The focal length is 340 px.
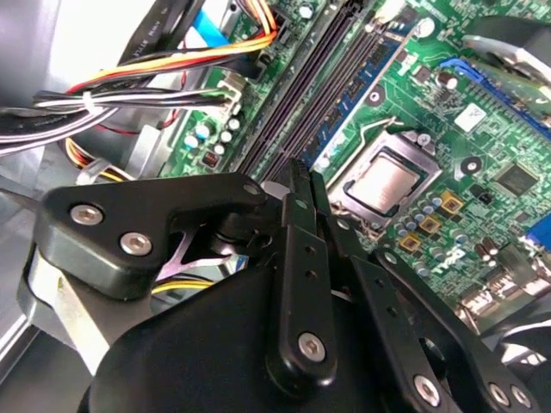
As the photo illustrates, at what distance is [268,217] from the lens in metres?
0.120

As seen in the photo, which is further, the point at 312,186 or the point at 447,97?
the point at 447,97

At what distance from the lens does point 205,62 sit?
0.135 metres

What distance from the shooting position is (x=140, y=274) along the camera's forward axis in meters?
0.070

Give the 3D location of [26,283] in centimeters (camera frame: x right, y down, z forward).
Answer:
(-6.1, 2.0, 8.3)

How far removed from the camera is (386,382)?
0.229 ft

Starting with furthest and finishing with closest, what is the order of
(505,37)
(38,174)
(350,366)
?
(38,174), (505,37), (350,366)

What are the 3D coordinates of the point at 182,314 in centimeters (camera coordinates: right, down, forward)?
(-1.8, 2.2, 6.7)

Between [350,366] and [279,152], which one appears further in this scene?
[279,152]

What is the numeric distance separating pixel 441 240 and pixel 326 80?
13.7cm

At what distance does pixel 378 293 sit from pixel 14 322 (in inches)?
7.00

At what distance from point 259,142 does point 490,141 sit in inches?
5.18

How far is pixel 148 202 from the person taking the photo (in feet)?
0.287

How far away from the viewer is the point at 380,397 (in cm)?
7.0

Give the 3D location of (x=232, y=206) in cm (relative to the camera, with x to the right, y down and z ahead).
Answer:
(-1.3, 0.1, 10.9)

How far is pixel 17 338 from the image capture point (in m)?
0.166

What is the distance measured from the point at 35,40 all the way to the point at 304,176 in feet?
0.575

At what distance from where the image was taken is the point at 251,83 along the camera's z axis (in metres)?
0.178

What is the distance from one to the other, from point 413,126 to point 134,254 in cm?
16.9

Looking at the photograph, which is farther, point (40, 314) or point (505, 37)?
point (505, 37)

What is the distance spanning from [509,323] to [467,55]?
15.3 centimetres

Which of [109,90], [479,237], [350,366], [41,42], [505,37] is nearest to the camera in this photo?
[350,366]

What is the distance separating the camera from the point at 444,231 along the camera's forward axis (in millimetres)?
227
